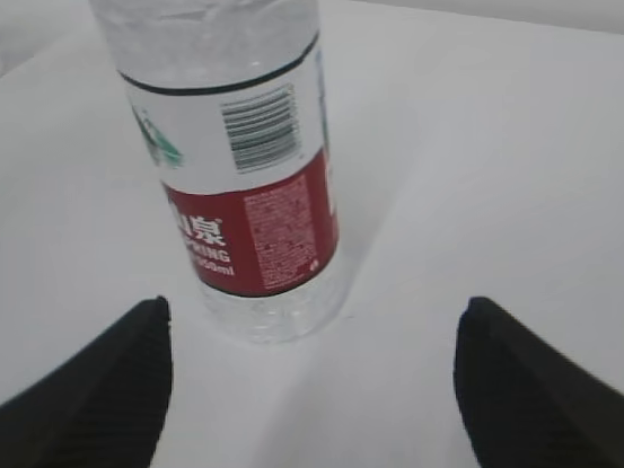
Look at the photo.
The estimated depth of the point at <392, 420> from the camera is 202 mm.
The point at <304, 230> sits 191 mm from the camera.
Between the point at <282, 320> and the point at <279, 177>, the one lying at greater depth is the point at <282, 320>.
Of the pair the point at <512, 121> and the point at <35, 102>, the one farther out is the point at <35, 102>.
